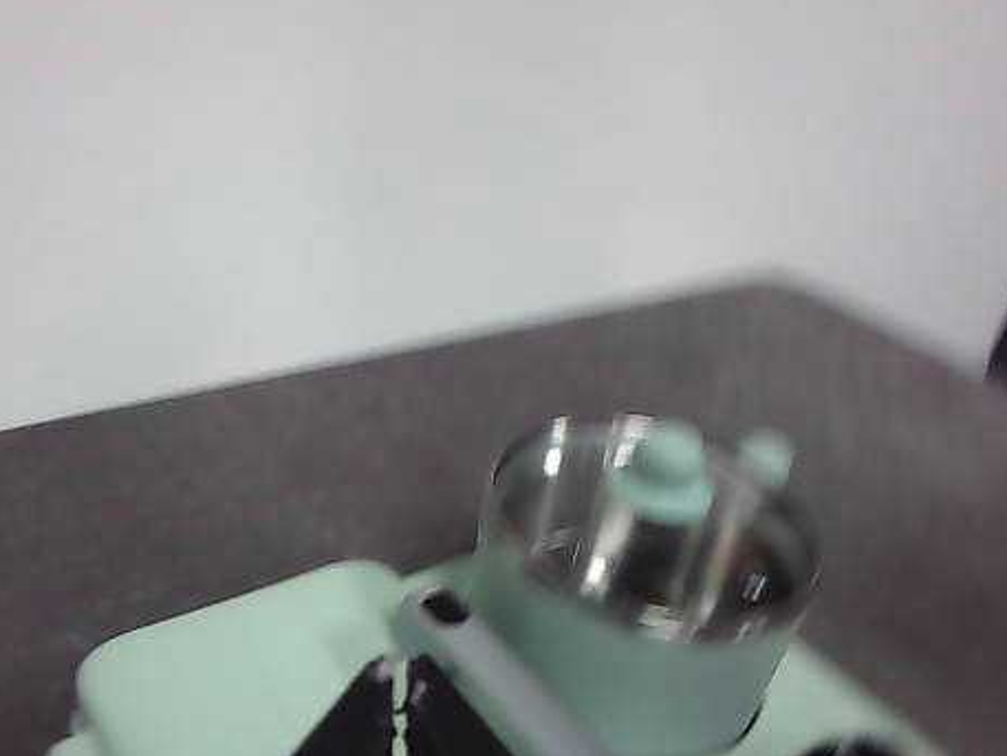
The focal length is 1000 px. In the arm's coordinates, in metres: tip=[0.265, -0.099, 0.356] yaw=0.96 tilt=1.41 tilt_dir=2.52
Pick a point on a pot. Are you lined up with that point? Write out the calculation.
Pot: pixel (629, 651)
Spot straight below the gripper: below the image
Offset right in the image ≈ 0.102 m
Offset up in the image ≈ 0.229 m
Image right, in the arm's axes = (cos(yaw), sin(yaw)) = (cos(0.96), sin(0.96)) = (0.574, 0.819)
Image up, in the arm's axes = (-sin(yaw), cos(yaw)) = (-0.819, 0.574)
Move = offset right · image right + offset up · image up = 0.102 · (0.574, 0.819) + 0.229 · (-0.819, 0.574) = (-0.129, 0.215) m
Target = tip + move = (0.265, -0.099) + (-0.129, 0.215) = (0.136, 0.116) m
Length of the move = √((-0.129)² + 0.215²) = 0.251 m
Lined up (within 0.02 m)? 0.251 ≥ 0.02, so no
